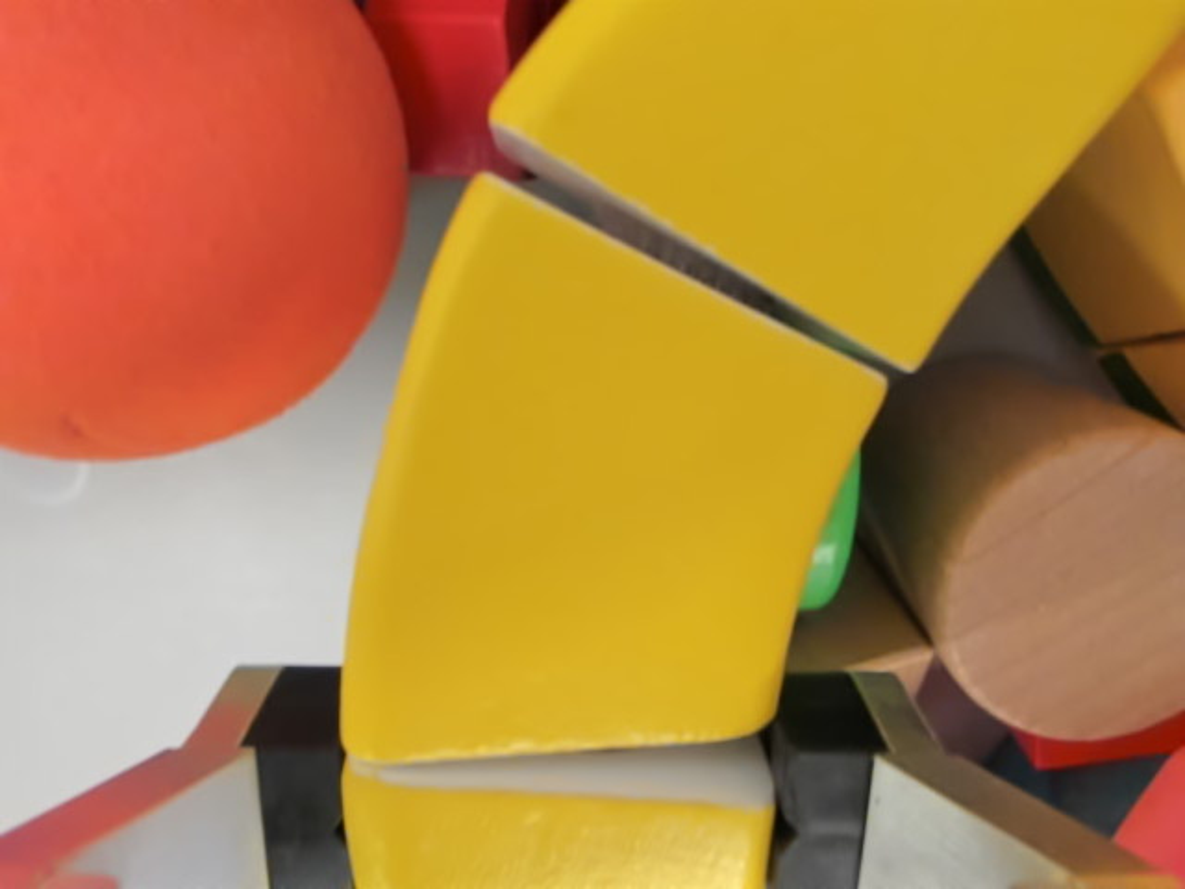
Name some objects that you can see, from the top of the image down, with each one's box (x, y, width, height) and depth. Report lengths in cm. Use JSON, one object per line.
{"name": "orange ball", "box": [0, 0, 407, 459], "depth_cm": 7.7}
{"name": "wooden block", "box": [491, 0, 690, 369], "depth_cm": 7.8}
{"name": "red block", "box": [365, 0, 198, 176], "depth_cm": 10.2}
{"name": "wooden block", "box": [1028, 39, 157, 305], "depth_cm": 11.7}
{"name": "wooden block", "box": [343, 176, 540, 585], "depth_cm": 7.9}
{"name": "wooden block", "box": [865, 359, 320, 382], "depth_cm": 11.3}
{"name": "green plastic object", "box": [798, 452, 63, 159], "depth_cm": 11.7}
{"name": "wooden block", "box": [787, 546, 146, 149], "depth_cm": 12.9}
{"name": "wooden block", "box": [915, 659, 94, 102], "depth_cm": 17.2}
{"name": "wooden block", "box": [770, 672, 169, 217], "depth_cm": 9.2}
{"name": "red block", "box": [1015, 711, 170, 58], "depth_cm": 12.8}
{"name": "wooden block", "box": [343, 739, 431, 150], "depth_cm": 8.8}

